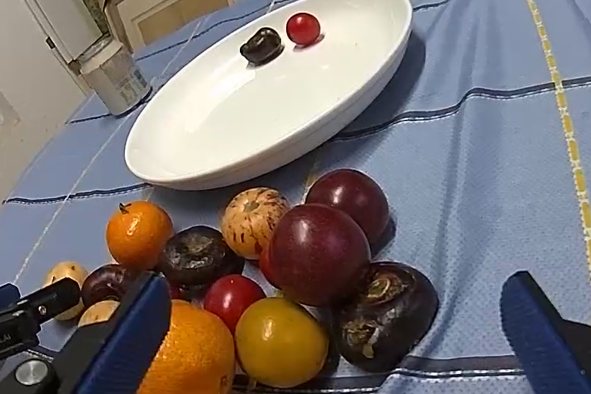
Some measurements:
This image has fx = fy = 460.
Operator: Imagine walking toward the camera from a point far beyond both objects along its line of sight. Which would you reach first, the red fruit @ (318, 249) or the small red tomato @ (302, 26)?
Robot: the small red tomato
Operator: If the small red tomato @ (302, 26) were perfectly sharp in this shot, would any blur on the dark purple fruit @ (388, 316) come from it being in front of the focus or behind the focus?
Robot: in front of the focus
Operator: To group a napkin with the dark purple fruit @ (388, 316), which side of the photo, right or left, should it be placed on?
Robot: right
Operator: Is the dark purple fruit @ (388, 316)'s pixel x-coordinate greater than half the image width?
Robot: yes
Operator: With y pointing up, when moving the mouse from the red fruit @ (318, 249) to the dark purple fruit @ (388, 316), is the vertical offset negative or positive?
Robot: negative
